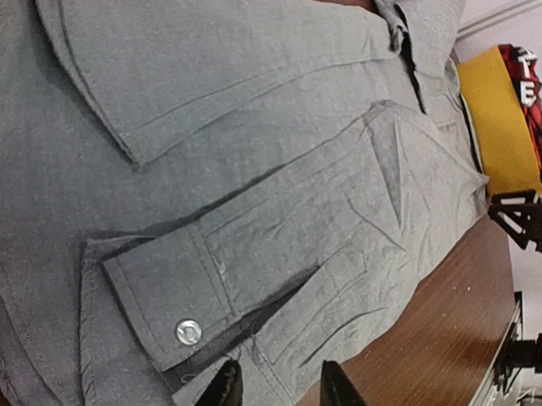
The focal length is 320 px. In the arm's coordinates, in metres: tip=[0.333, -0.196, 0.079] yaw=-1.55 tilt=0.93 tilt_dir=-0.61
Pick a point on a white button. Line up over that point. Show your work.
White button: at (189, 332)
Going straight down, the gripper lands at: (199, 348)
Gap right in the image ≈ -0.006 m
Gap up in the image ≈ 0.007 m
Image right, in the arm's axes = (cos(yaw), sin(yaw)) = (cos(-1.55), sin(-1.55)) = (0.021, -1.000)
Image up, in the arm's axes = (-sin(yaw), cos(yaw)) = (1.000, 0.021)
Move = gap right × image right + gap up × image up = -0.006 × (0.021, -1.000) + 0.007 × (1.000, 0.021) = (0.007, 0.006) m
Target = tip + move = (0.333, -0.196) + (0.007, 0.006) = (0.340, -0.190) m
Distance to move = √(0.007² + 0.006²) = 0.009 m
Lined up already (within 0.02 m)? 0.009 < 0.02, so yes
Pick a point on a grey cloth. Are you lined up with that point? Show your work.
Grey cloth: at (237, 162)
Going straight down, the gripper lands at: (199, 348)
Gap right in the image ≈ 0.015 m
Gap up in the image ≈ 0.099 m
Image right, in the arm's axes = (cos(yaw), sin(yaw)) = (cos(-1.55), sin(-1.55)) = (0.021, -1.000)
Image up, in the arm's axes = (-sin(yaw), cos(yaw)) = (1.000, 0.021)
Move = gap right × image right + gap up × image up = 0.015 × (0.021, -1.000) + 0.099 × (1.000, 0.021) = (0.099, -0.013) m
Target = tip + move = (0.333, -0.196) + (0.099, -0.013) = (0.432, -0.209) m
Distance to move = √(0.099² + (-0.013)²) = 0.100 m
Lined up (within 0.02 m)? 0.100 ≥ 0.02, so no
